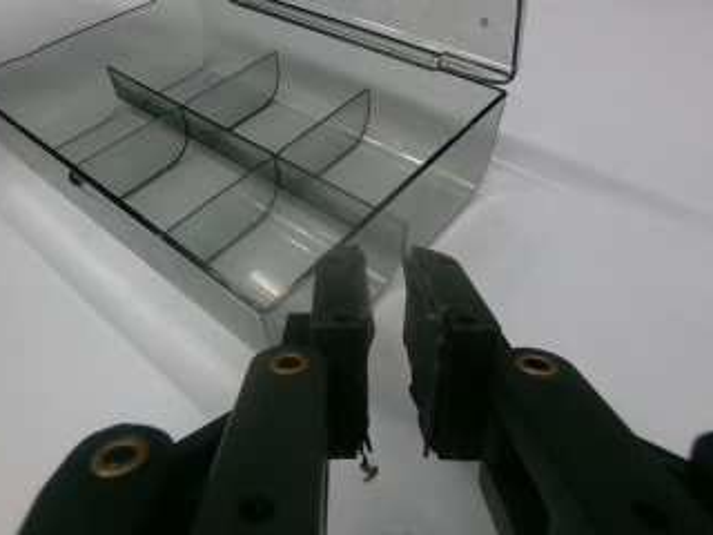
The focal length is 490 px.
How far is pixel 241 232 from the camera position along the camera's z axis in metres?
0.191

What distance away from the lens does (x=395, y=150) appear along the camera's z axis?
0.728 feet

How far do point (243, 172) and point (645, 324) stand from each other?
165mm

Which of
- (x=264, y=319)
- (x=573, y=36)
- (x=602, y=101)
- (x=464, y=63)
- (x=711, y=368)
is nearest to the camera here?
(x=264, y=319)

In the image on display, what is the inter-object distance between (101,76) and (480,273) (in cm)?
20.2

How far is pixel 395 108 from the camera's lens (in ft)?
0.687

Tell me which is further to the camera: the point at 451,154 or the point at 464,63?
the point at 464,63

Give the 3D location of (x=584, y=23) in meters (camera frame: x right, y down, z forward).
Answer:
(0.142, -0.152, 0.306)

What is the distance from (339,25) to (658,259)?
157mm

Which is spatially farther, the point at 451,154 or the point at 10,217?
the point at 10,217

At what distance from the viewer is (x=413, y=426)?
0.473 ft

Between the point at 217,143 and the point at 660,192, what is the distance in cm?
18.9

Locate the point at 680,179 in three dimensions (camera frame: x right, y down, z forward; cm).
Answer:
(13.8, -3.8, 21.1)

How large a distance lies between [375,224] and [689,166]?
0.164 m

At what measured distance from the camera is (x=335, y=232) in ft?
0.615

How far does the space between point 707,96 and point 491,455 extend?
26.2cm

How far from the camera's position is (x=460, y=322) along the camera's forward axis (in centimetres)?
7.7

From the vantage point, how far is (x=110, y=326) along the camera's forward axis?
0.167 metres

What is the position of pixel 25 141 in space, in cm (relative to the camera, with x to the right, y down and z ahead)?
(-12.2, -4.7, 17.3)

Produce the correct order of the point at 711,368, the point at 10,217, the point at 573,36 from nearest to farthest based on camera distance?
the point at 711,368, the point at 10,217, the point at 573,36

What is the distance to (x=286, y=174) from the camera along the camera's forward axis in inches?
7.27

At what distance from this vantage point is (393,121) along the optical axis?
0.216m

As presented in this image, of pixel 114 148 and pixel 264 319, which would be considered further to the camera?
pixel 114 148
